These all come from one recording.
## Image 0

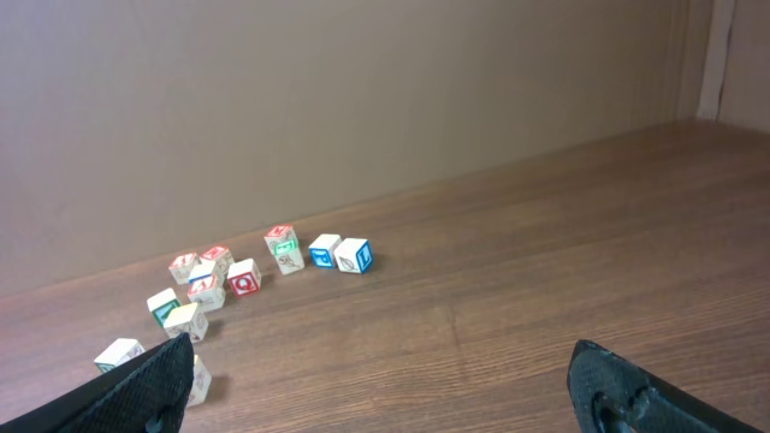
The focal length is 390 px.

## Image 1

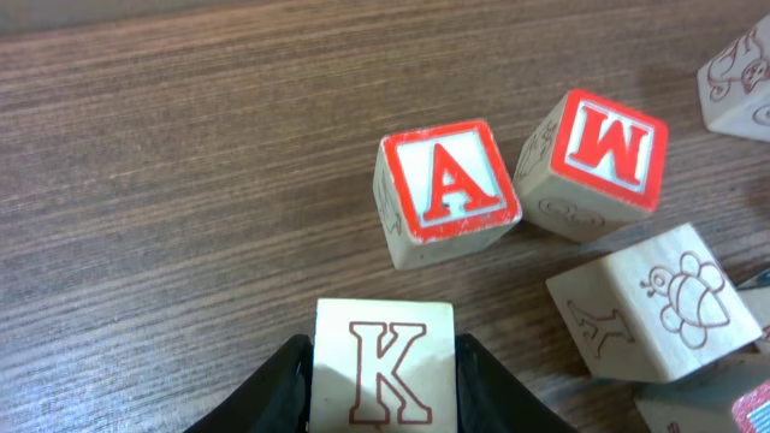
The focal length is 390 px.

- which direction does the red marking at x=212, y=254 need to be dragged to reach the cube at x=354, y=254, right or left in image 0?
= right
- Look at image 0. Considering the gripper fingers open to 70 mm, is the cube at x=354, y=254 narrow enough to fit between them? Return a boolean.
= True
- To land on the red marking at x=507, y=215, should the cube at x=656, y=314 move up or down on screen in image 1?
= up
